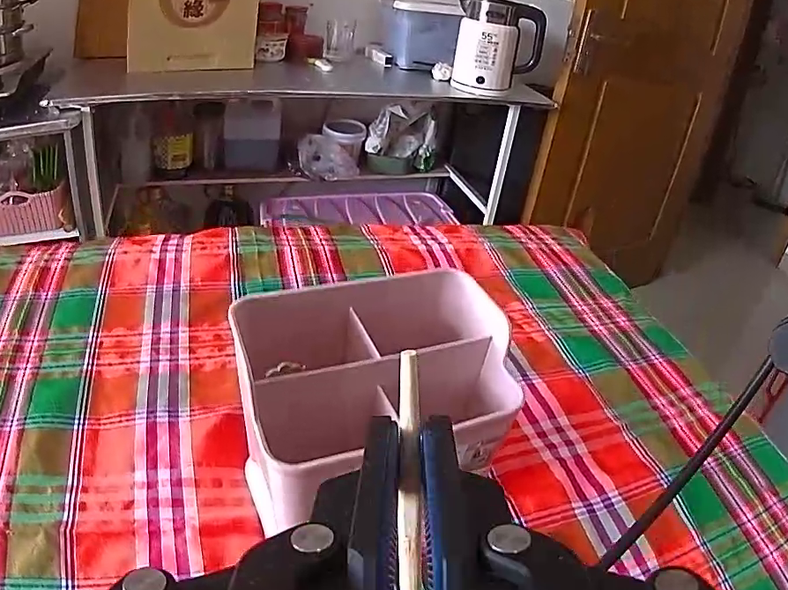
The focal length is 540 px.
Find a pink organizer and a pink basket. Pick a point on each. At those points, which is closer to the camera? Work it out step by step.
Pink organizer: at (407, 210), depth ≈ 152.5 cm
Pink basket: at (20, 213), depth ≈ 95.1 cm
Compare the depths: 95.1 < 152.5
Closer: pink basket
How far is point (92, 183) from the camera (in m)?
1.02
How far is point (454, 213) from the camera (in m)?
1.54
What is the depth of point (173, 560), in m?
0.28
